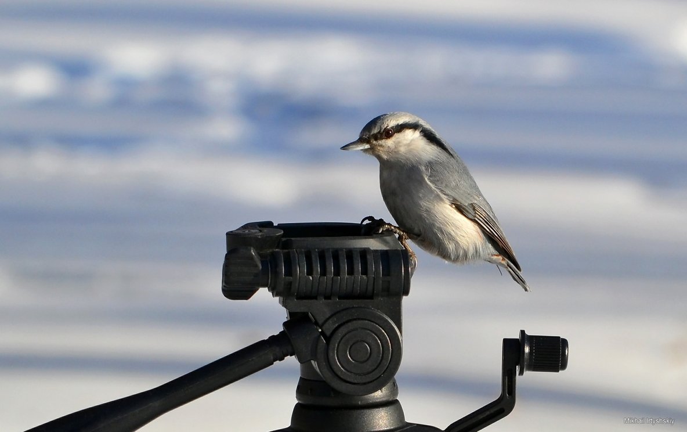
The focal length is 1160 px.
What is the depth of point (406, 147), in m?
0.57
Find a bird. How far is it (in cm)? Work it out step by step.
Pixel: (433, 194)
Edges: (369, 120), (526, 291)
Size in pixels = sqrt((526 - 369)**2 + (291 - 120)**2) = 232 px
True size ~ 11.4 cm
Distance from the camera = focal length * true size / size in pixels = 1160 * 11.4 / 232 = 57.0 cm
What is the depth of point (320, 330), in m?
0.36
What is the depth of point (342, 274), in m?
0.35
